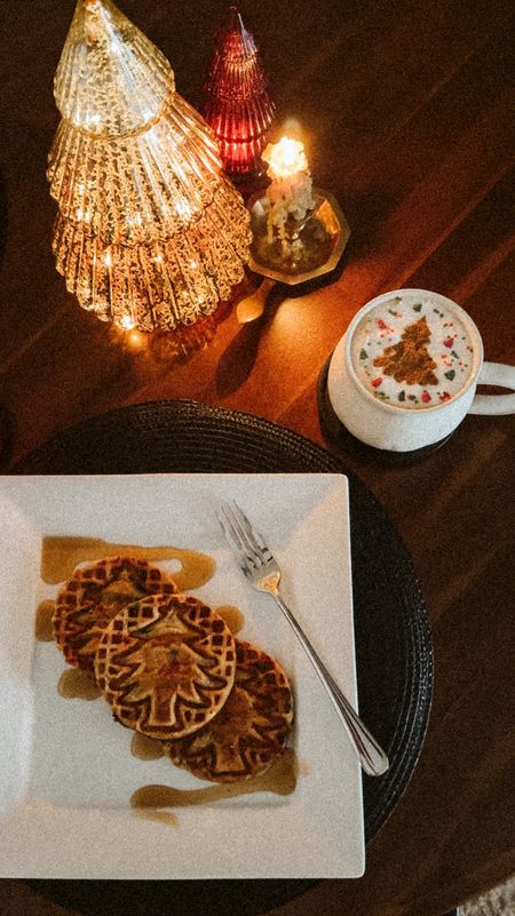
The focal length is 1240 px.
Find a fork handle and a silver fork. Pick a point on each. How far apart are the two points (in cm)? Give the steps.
Fork handle: at (340, 703), depth ~ 70.1 cm
Silver fork: at (269, 582), depth ~ 73.7 cm
Difference in the image plane ~ 7.6 cm
Depth difference = 73.7 - 70.1 = 3.6 cm
Distance = sqrt(difference in the image plane**2 + depth difference**2) = sqrt(7.6**2 + 3.6**2) = 8.4 cm
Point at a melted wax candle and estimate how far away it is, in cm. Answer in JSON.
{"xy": [287, 185], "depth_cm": 75.0}
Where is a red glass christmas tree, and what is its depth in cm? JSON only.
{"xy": [237, 101], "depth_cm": 78.9}
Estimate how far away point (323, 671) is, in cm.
70.7
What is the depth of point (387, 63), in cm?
87.7
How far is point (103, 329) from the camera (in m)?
0.81
